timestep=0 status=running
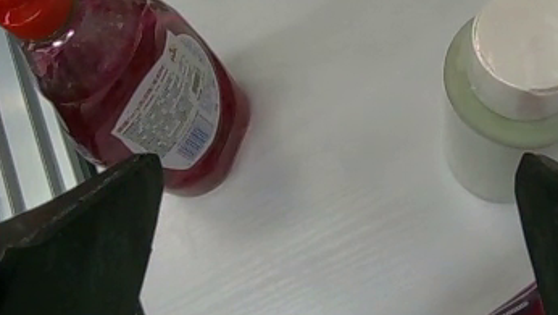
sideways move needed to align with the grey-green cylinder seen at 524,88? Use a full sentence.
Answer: With respect to the gripper tips, the lateral displacement of the grey-green cylinder seen at 524,88 is 7.1 cm to the right.
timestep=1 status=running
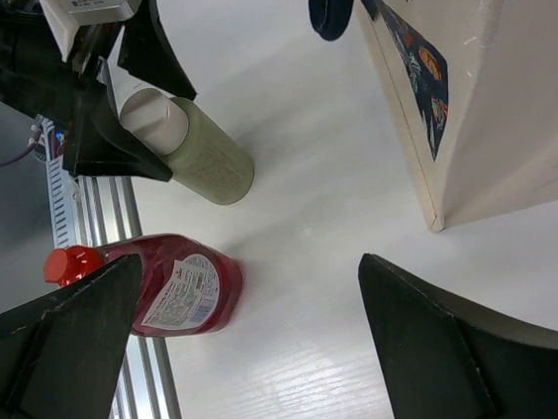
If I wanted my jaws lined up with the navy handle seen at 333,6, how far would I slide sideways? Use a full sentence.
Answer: The lateral shift required before the jaws line up with the navy handle seen at 333,6 is 4.7 cm to the right.
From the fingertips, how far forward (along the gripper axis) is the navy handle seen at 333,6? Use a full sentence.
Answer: The remaining forward travel before the fingers are even with the navy handle seen at 333,6 is 14.3 cm.
